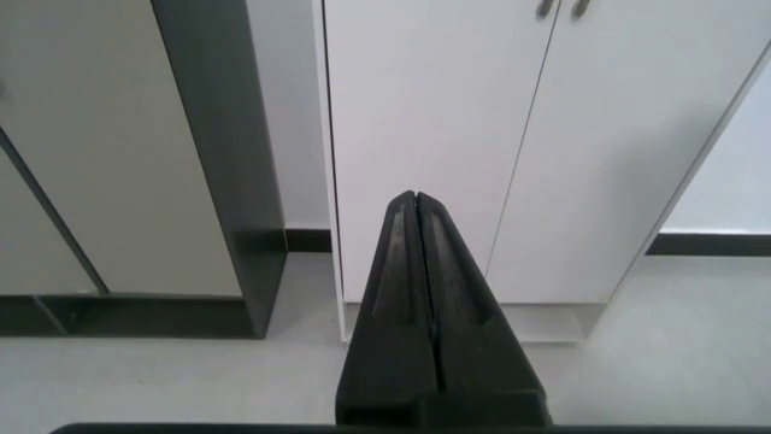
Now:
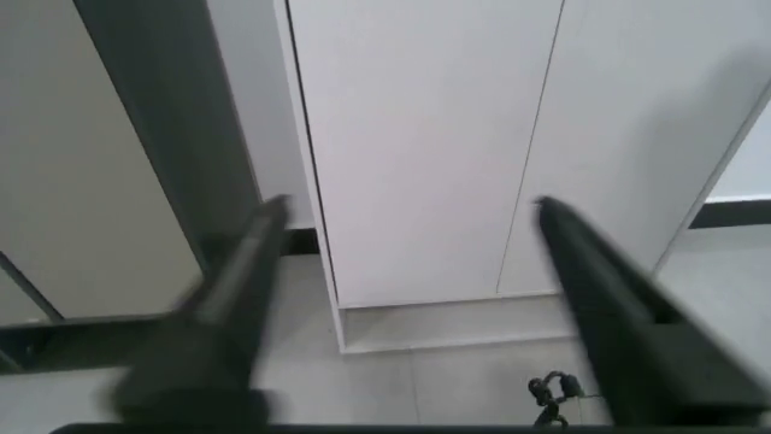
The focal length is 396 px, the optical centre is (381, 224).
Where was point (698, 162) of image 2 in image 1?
[650, 202]
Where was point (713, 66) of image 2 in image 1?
[661, 129]
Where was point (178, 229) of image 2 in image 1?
[218, 225]
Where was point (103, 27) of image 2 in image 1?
[183, 67]
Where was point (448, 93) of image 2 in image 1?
[448, 135]
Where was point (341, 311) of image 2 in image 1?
[345, 304]
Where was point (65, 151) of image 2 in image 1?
[137, 157]
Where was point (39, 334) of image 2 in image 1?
[83, 303]
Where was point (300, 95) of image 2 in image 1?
[330, 128]
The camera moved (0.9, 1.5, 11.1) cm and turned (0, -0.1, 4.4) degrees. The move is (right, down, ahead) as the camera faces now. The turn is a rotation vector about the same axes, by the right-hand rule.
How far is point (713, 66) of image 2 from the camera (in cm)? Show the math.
In image 1: (661, 129)
Lens distortion: too large to triangulate
Depth ≈ 44.1 cm
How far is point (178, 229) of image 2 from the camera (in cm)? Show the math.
In image 1: (218, 225)
Lens distortion: small
Without the rotation = (218, 225) rotated by (0, 0.1, -4.4) degrees = (219, 237)
Disparity in x = 219 − 178 = 41 px
Pixels from centre = 219 − 381 = -162 px
Depth = (focal length × move right − pixels from centre × move ahead) ÷ disparity = (396 × 0.9 − (-162) × 11.1) ÷ 41 = (356.4 − (-1798.2)) ÷ 41 = 2154.6 ÷ 41 = 52.6 cm
